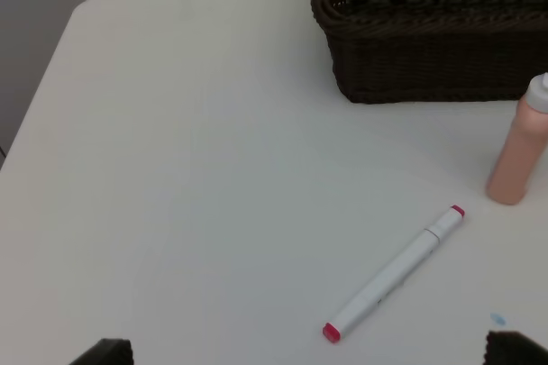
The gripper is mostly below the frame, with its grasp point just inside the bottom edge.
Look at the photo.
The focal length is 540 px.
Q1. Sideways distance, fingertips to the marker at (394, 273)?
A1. right by 6.9 cm

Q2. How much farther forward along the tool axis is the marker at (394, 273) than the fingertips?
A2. 23.6 cm

